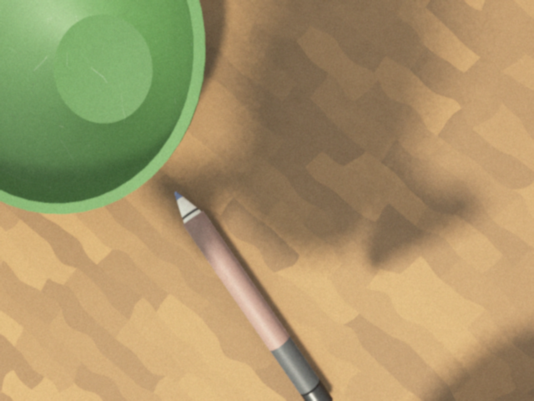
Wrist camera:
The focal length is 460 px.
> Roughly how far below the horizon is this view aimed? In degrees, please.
79°
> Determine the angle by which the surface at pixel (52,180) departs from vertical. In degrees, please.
35°
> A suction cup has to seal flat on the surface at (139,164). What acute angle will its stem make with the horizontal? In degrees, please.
31°
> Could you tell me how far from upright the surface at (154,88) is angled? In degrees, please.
51°
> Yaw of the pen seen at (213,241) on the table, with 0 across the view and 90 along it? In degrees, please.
55°
